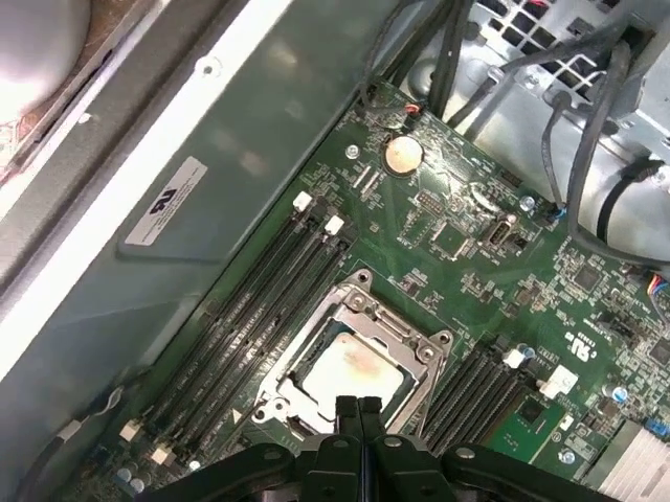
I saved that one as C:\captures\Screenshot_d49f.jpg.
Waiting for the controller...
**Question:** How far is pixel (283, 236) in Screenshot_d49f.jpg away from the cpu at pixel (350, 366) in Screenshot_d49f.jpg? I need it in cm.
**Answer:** around 7.8 centimetres

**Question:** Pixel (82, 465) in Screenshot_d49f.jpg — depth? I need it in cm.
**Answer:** around 22.5 centimetres

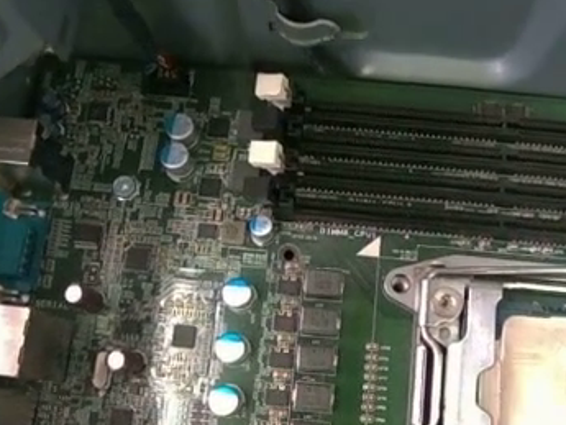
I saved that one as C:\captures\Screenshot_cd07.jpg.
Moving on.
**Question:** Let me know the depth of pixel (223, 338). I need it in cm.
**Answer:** around 17.3 centimetres

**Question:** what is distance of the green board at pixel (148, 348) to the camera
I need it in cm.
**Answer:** around 18.2 centimetres

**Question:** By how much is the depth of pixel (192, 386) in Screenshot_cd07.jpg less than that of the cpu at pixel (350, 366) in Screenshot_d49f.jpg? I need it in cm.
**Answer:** 4.1 centimetres

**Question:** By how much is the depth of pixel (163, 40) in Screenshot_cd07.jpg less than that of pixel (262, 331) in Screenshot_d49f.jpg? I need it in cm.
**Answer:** 3.0 centimetres

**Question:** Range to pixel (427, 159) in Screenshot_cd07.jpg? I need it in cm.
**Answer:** around 18.9 centimetres

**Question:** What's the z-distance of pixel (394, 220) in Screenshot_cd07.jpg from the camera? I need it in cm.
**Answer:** around 18.7 centimetres

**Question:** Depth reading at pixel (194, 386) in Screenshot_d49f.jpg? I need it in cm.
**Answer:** around 22.5 centimetres

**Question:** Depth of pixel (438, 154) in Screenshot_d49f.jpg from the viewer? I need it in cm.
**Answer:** around 23.0 centimetres

